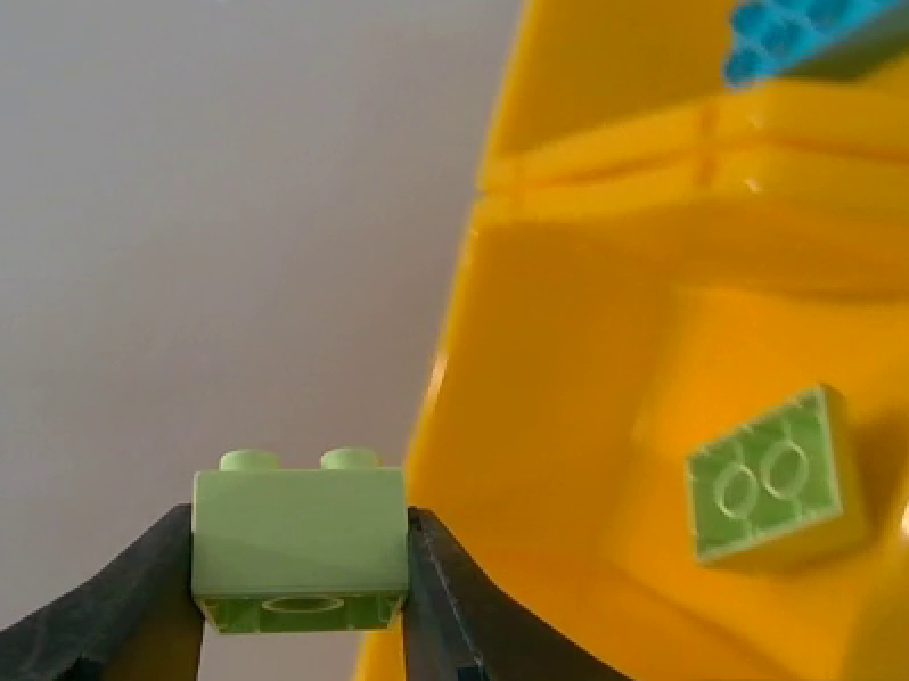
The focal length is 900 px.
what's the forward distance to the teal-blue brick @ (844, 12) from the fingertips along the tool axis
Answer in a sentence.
Along the gripper's pointing direction, the teal-blue brick @ (844, 12) lies ahead of the fingertips by 14.4 cm.
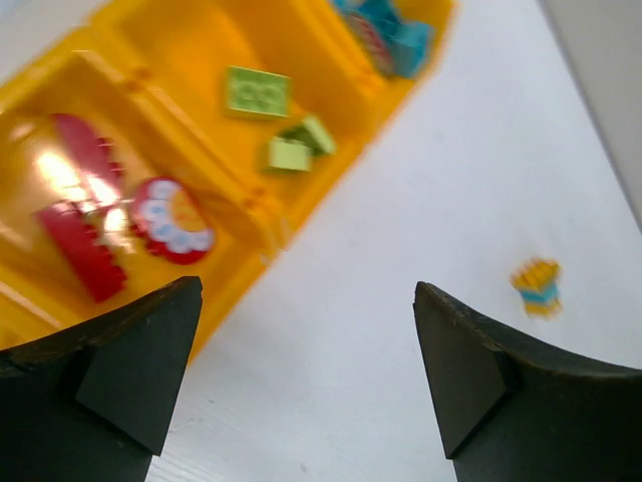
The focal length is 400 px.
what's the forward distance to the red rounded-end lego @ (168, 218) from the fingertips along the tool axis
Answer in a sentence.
Along the gripper's pointing direction, the red rounded-end lego @ (168, 218) lies ahead of the fingertips by 9.3 cm.
